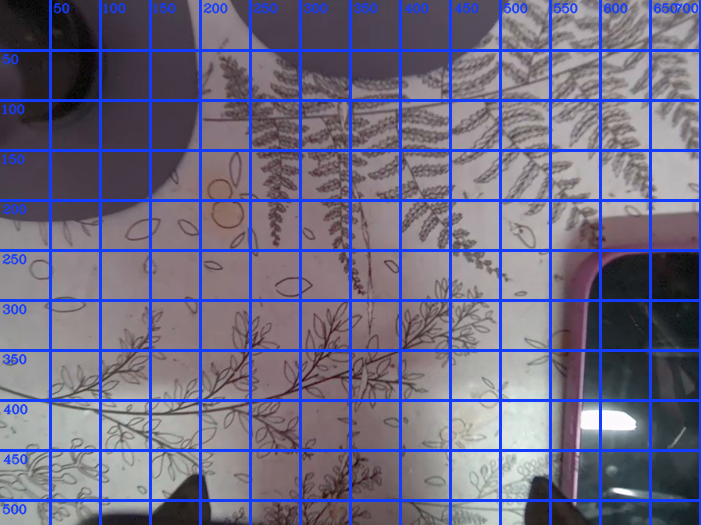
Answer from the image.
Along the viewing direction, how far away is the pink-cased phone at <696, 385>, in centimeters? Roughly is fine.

12 cm.

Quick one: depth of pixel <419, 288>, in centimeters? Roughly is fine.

12 cm.

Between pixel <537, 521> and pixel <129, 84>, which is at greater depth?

Pixel <129, 84>.

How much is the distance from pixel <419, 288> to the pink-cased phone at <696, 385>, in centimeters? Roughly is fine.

8 cm.

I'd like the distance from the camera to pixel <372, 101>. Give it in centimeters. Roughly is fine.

12 cm.

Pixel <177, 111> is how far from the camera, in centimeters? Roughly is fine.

12 cm.

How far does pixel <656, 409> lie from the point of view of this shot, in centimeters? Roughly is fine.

12 cm.

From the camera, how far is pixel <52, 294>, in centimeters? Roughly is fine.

13 cm.

